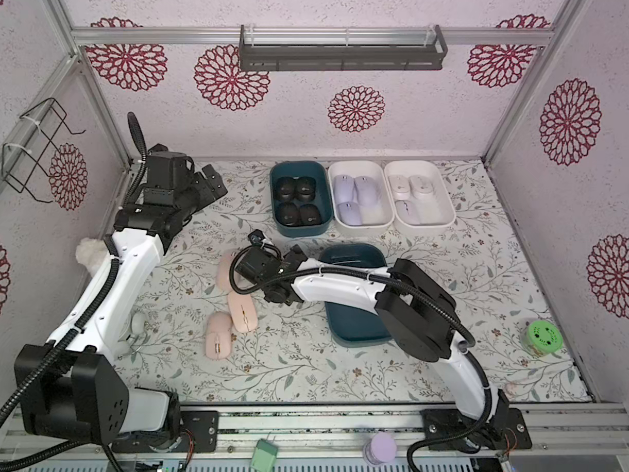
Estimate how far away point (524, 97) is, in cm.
107.4
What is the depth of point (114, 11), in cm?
91.0
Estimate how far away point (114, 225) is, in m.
0.549
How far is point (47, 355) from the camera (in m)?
0.412
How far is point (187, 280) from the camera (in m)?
0.974
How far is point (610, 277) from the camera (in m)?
0.818
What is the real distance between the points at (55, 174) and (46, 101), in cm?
17.9
